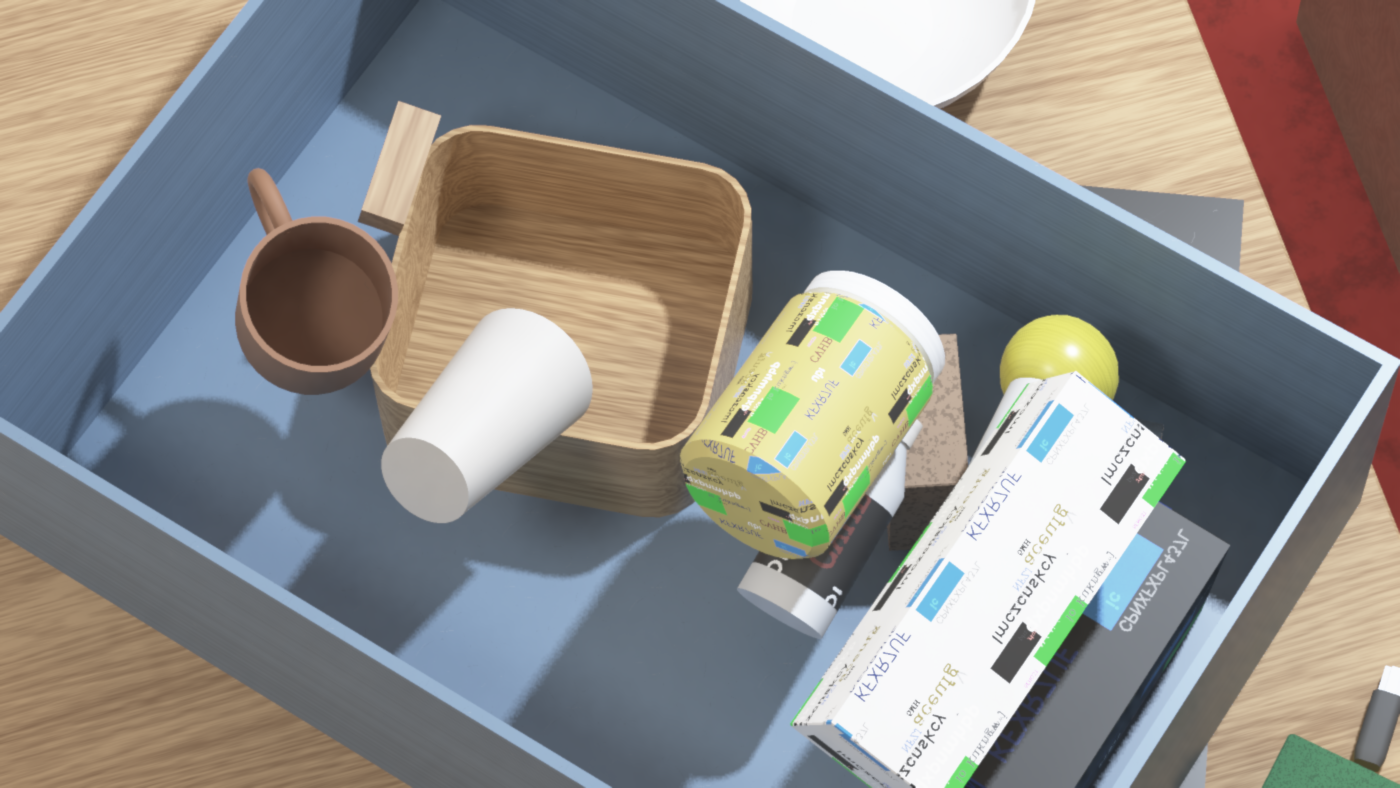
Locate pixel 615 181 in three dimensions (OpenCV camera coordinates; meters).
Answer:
(-0.045, -0.113, 2.265)

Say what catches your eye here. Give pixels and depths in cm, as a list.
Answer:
- bin (593,273): 229.9 cm
- plug (1379,722): 216.9 cm

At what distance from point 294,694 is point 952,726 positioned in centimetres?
37.0

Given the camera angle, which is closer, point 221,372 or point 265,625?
point 265,625

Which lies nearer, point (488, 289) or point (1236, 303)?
point (1236, 303)

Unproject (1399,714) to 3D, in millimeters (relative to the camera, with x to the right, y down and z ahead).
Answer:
(358, 164, 2175)

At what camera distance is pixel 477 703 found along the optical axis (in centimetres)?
219.6

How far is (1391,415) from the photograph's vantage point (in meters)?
3.218

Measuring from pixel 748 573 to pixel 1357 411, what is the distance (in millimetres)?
312

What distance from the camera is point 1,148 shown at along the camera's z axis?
2347 mm

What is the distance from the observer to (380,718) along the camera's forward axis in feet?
6.916

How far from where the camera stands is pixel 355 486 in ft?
7.385

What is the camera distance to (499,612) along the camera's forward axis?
7.277 feet

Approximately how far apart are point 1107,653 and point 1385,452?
1.156m

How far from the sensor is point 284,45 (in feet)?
7.353

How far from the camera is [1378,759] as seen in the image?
216.1 centimetres

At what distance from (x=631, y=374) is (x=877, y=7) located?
10.41 inches
